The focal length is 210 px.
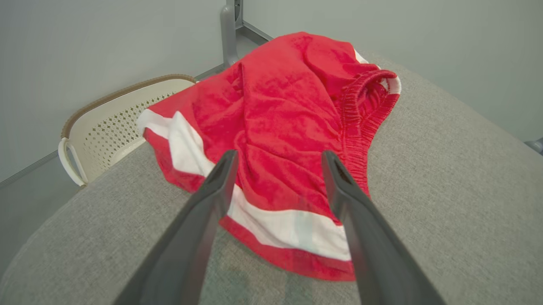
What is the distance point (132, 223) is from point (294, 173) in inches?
4.96

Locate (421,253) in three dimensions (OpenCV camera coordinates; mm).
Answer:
(111, 81, 149)

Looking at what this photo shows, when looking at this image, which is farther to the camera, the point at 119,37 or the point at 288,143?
the point at 119,37

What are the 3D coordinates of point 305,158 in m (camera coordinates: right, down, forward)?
(0.025, 0.010, 0.153)

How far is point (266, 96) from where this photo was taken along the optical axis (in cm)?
17.6

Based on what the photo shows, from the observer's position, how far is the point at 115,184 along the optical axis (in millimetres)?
168

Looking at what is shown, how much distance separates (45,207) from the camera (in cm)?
46.1

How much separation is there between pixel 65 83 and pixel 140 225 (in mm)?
407

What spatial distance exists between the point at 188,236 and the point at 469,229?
0.713 feet

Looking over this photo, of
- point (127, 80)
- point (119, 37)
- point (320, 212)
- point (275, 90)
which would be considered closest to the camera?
point (320, 212)

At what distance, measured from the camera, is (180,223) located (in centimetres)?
6.5

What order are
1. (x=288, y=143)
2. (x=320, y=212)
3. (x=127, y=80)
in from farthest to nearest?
(x=127, y=80) > (x=288, y=143) > (x=320, y=212)

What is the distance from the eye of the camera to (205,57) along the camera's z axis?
592 millimetres

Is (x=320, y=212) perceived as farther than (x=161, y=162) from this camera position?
No

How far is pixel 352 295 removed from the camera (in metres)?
0.132

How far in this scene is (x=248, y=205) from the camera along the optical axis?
0.129 meters

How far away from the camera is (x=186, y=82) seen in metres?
0.535

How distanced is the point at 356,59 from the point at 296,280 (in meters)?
0.242

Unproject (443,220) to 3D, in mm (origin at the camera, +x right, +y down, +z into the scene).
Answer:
(141, 62, 164)

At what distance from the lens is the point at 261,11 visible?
74.9 cm

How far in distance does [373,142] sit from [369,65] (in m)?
0.086

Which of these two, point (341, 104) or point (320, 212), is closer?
point (320, 212)
